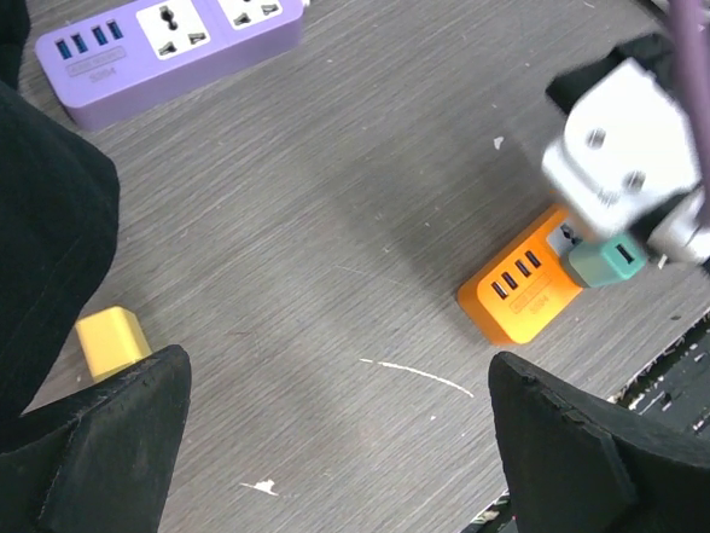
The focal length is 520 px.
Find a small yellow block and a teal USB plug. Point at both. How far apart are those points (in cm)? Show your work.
Small yellow block: at (114, 343), depth ≈ 27.3 cm
Teal USB plug: at (600, 265), depth ≈ 29.4 cm
Gap in the image plane ≈ 27.0 cm
Depth gap = 29.4 − 27.3 = 2.1 cm
Distance = √(gap in the image plane² + depth gap²) = √(27.0² + 2.1²) = 27.1 cm
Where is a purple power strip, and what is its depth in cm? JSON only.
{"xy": [152, 48], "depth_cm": 30.7}
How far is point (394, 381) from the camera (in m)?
0.337
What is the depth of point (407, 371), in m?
0.339
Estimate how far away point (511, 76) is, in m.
0.378
